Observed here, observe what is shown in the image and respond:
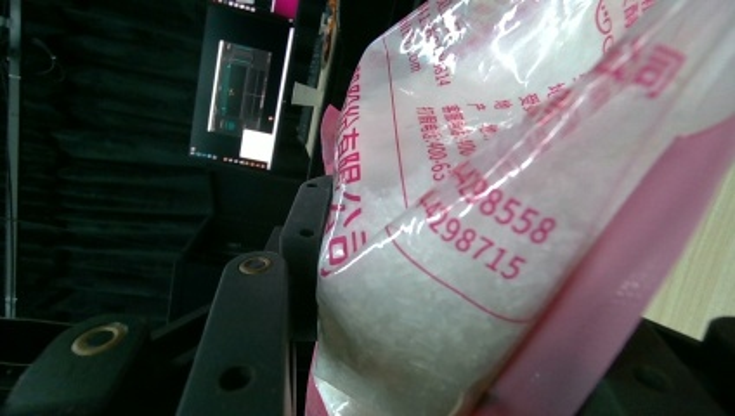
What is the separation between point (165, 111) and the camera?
6.603 ft

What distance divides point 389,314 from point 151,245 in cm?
246.1

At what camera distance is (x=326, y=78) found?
123.8cm

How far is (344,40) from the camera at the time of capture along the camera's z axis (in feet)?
3.946

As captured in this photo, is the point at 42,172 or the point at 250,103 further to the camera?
the point at 42,172

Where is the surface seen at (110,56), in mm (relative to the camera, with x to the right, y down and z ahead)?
(-1342, -793, 1943)

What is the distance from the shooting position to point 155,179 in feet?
6.865

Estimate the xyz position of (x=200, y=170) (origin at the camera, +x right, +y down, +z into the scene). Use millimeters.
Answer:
(-931, -210, 2087)

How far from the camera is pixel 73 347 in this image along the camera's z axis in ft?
0.189

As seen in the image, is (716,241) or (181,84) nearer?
(716,241)

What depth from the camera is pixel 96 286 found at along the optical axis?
221.6cm

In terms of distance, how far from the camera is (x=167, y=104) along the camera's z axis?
200.3 centimetres

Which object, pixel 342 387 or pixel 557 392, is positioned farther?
pixel 342 387

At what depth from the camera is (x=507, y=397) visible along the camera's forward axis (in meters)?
0.066

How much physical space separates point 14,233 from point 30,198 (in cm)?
23.0

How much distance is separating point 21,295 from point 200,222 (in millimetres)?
1170

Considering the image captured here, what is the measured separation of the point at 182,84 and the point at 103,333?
224.6 centimetres

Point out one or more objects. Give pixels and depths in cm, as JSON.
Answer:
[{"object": "bag", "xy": [486, 217], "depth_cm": 6.2}]
